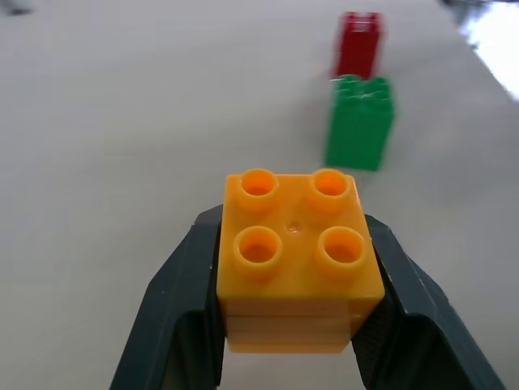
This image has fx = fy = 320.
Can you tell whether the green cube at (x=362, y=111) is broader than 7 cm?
No.

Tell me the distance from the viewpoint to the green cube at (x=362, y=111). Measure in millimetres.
162 mm.

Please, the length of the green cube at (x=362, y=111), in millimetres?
47 mm.

